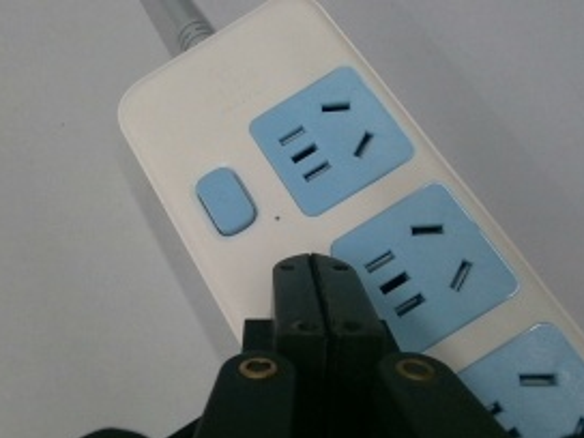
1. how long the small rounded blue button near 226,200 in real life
1.9 cm
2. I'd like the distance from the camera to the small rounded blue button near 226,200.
12.5 cm
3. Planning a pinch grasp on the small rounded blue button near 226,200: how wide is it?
1.2 cm
